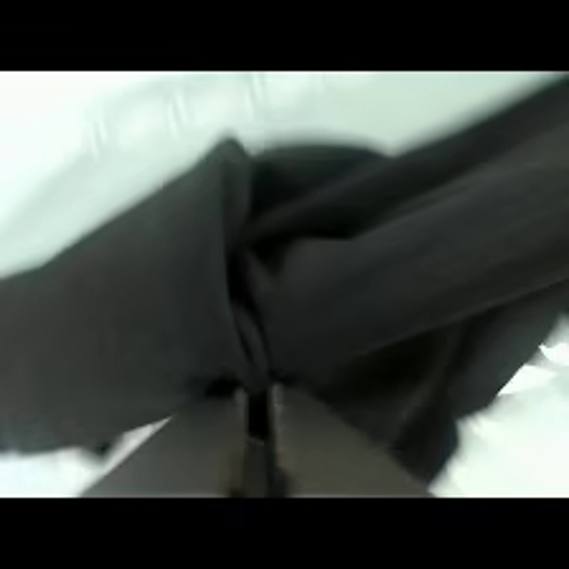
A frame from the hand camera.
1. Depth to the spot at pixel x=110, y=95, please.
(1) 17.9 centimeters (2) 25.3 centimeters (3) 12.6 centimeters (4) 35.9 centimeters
2
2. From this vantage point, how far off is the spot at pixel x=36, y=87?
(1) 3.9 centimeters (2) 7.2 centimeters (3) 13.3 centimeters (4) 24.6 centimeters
4
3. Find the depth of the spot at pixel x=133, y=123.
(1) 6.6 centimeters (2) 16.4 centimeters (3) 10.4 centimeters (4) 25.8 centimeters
4
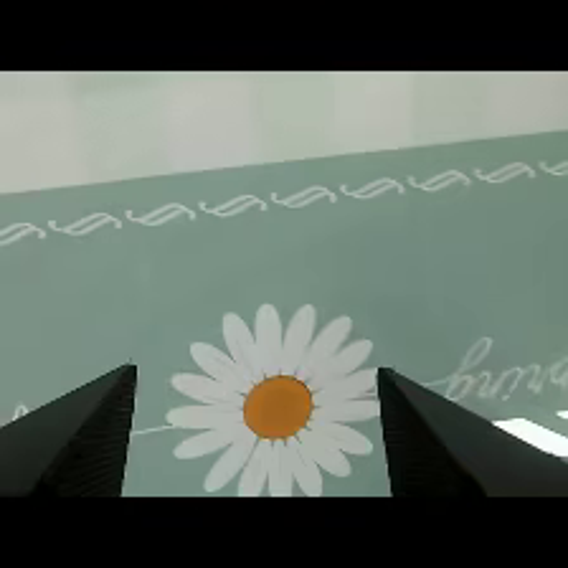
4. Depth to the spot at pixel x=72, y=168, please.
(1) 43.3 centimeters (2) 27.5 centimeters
2
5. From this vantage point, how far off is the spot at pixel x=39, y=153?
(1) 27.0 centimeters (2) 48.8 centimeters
1
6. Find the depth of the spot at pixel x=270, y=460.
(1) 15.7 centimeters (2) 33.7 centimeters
2
